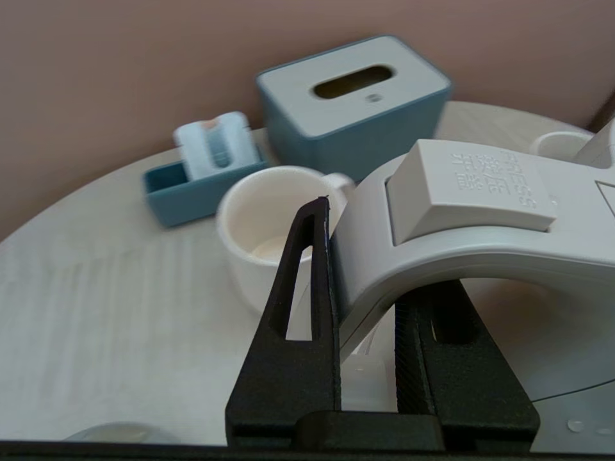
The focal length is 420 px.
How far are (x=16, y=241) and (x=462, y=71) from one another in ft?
1.828

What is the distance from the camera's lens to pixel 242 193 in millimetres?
329

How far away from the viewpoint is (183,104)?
0.463 metres

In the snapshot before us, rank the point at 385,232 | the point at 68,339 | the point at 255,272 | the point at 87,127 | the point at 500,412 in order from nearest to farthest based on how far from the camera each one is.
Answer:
the point at 500,412, the point at 385,232, the point at 255,272, the point at 68,339, the point at 87,127

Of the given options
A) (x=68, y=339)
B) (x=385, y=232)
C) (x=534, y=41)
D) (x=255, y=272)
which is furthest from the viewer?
(x=534, y=41)

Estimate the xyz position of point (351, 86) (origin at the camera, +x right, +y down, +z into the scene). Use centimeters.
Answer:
(4.5, -14.8, 42.8)

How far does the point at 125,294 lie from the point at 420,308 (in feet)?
1.154

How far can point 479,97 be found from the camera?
0.593 m

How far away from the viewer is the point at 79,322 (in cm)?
36.7

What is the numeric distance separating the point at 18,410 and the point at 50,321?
0.075 metres

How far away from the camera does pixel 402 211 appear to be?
0.089m

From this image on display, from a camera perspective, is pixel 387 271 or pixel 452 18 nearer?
pixel 387 271

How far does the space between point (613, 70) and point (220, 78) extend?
60.3cm

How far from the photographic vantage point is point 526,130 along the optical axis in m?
0.528

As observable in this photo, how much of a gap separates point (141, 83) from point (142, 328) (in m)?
0.244

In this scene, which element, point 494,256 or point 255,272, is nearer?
point 494,256

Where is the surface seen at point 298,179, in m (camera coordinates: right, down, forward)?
(-0.007, -0.041, 0.339)

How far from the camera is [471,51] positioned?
525 millimetres

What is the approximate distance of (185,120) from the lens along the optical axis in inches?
18.85

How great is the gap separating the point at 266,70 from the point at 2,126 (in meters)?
0.265

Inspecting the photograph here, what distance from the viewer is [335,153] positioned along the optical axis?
40.6 cm

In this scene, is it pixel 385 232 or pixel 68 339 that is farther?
pixel 68 339

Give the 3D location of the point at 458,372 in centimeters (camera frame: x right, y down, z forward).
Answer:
(2.8, 2.7, 7.7)
